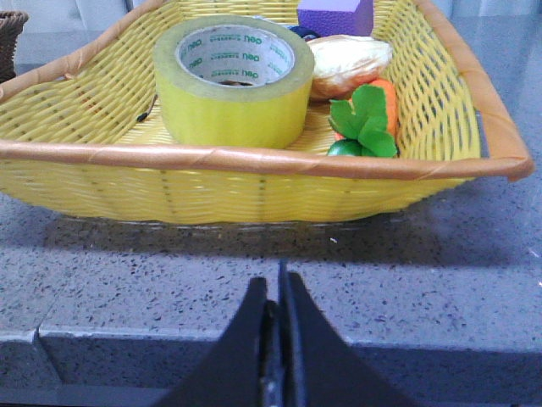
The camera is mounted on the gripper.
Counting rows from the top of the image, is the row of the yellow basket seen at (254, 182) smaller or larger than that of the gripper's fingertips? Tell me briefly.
The row number is smaller for the yellow basket seen at (254, 182).
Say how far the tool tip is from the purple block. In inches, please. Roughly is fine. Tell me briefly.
The fingertips are 14 in from the purple block.
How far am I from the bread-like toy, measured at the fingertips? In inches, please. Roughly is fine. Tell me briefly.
Roughly 10 in.
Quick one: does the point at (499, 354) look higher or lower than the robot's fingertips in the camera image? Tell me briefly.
The point at (499, 354) is lower in the camera image.
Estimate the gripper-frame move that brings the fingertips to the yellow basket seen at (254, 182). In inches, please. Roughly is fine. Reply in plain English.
0 in to the left, 0 in up and 4 in forward, relative to the hand.
